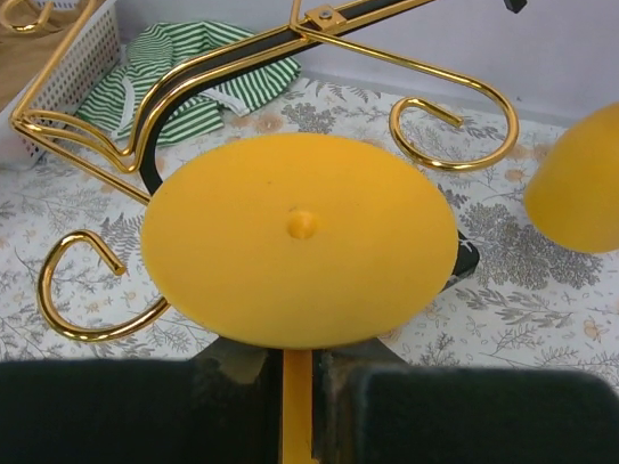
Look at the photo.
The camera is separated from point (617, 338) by 40.5 centimetres.
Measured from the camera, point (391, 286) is 9.1 centimetres away.
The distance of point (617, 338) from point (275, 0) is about 57.5 centimetres.
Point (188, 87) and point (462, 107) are 46.6 centimetres apart.
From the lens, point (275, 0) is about 61.9 centimetres away.
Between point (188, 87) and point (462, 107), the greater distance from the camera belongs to point (462, 107).
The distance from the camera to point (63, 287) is 49.5 centimetres.
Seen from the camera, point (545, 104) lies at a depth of 58.4 centimetres.
